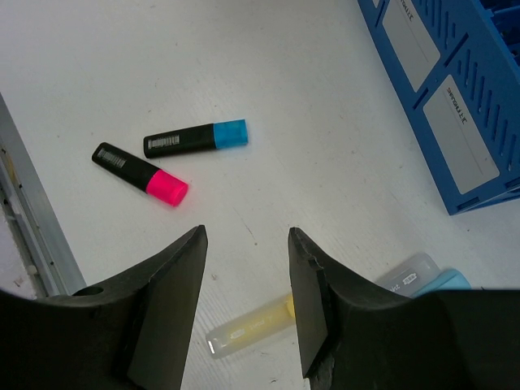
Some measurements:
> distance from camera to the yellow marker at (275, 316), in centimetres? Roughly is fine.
The depth is 27 cm.
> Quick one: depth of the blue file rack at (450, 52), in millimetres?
It's about 236 mm away.
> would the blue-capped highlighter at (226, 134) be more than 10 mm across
Yes.
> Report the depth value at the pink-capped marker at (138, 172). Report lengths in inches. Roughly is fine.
Approximately 12 in.
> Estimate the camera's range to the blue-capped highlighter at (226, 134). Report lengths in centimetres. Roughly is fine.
31 cm or so.
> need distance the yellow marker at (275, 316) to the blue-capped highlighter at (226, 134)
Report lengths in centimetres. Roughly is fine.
About 17 cm.
